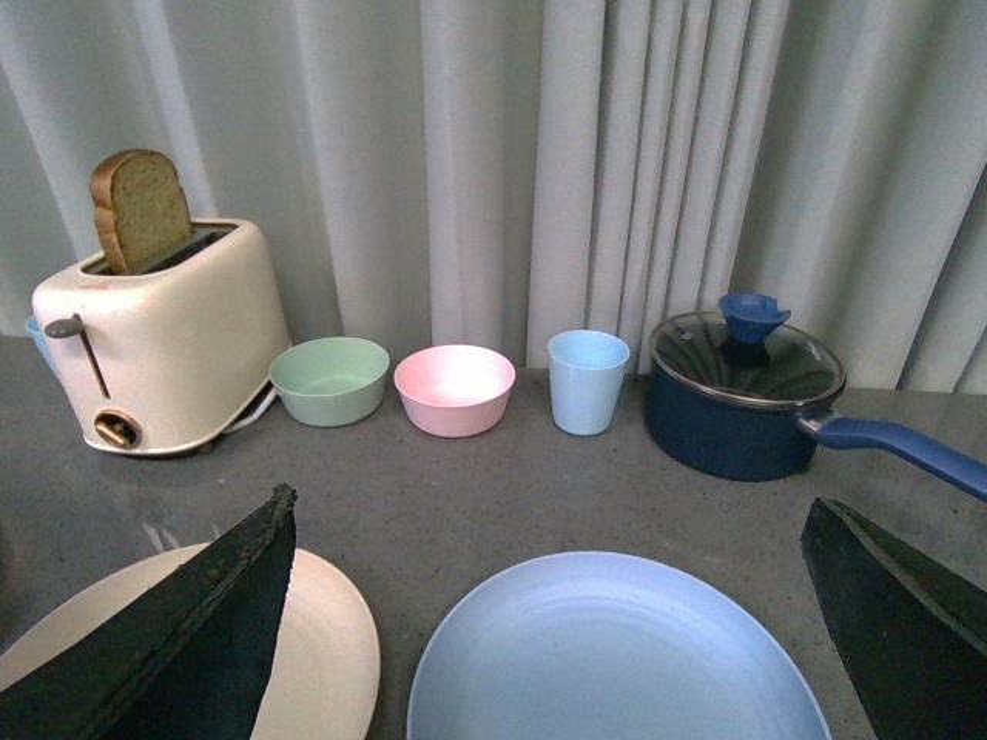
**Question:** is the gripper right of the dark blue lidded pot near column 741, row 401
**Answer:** nope

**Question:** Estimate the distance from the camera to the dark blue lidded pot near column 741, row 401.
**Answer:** About 48.6 centimeters.

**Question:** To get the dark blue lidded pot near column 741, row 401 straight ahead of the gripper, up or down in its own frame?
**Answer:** Down.

